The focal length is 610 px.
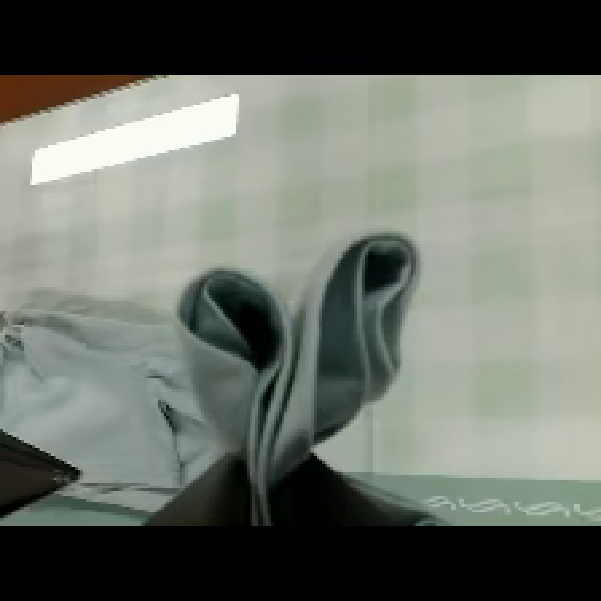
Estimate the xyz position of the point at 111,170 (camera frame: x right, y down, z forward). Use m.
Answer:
(-0.147, -0.160, 0.603)

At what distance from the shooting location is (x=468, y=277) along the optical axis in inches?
16.79

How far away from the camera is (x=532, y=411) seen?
39.6cm

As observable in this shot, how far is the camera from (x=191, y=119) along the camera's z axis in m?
0.566

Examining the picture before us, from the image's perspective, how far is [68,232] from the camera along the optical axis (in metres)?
0.616

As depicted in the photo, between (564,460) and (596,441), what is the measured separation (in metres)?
0.022

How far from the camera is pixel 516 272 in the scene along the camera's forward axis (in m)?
0.413

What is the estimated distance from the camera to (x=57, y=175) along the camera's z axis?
2.093 feet

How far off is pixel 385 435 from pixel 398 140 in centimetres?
22.2

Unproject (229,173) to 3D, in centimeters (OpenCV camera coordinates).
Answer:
(-2.7, -14.0, 53.6)

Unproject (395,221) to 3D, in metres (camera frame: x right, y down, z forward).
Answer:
(0.100, -0.084, 0.458)

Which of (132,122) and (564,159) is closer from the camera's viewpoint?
(564,159)

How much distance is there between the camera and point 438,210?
444 millimetres

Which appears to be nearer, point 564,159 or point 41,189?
point 564,159

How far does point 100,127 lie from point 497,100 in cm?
37.9

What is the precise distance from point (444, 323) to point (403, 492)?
0.121 metres

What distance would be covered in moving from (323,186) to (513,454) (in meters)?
0.245

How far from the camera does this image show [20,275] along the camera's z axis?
0.638m

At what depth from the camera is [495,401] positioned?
0.407 meters

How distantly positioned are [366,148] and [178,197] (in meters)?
0.176

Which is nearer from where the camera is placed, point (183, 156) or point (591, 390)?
point (591, 390)
